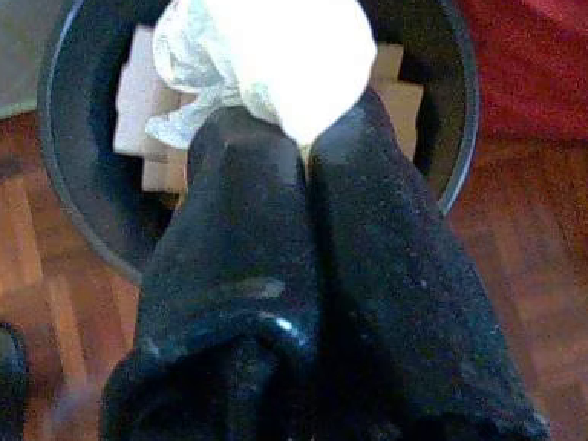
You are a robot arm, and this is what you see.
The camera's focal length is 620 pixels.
Looking through the camera, the point at x=573, y=238 is about 672 millimetres away.
Looking through the camera, the point at x=354, y=235 is about 60 millimetres away.
The actual distance between the point at x=342, y=37 and the point at x=573, y=238 is close to 665 millimetres.
